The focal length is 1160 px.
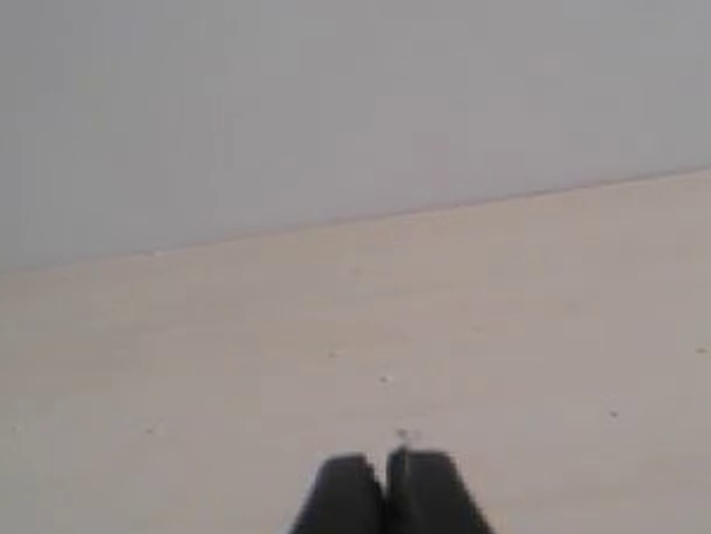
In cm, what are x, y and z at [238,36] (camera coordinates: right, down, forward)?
(-6.6, -13.0, 64.9)

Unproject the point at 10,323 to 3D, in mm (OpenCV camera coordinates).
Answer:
(-198, 32, 672)

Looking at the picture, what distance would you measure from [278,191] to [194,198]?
5.2 centimetres

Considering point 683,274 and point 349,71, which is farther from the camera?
point 349,71

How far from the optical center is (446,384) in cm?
53.1

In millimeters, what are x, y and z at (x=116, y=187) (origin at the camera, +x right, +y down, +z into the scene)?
(-144, -49, 701)

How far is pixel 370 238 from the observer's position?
2.252 feet

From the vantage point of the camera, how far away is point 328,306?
621 mm

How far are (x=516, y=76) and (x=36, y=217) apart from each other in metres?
0.30

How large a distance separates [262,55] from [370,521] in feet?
1.89

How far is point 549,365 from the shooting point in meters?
0.53

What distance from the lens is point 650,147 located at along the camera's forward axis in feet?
2.24

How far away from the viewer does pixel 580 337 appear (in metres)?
0.55

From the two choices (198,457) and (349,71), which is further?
(349,71)

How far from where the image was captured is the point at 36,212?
0.71m

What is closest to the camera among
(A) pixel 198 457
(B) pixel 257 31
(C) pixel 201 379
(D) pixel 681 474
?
(D) pixel 681 474

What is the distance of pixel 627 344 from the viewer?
0.54 m

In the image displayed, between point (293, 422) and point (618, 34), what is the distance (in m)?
0.29

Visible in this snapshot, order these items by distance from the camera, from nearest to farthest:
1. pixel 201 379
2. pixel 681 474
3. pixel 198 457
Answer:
1. pixel 681 474
2. pixel 198 457
3. pixel 201 379

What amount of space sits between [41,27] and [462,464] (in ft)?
1.15

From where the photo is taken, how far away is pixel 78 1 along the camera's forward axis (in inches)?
25.16

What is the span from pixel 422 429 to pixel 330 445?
4.1 centimetres

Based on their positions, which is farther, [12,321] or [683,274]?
[12,321]
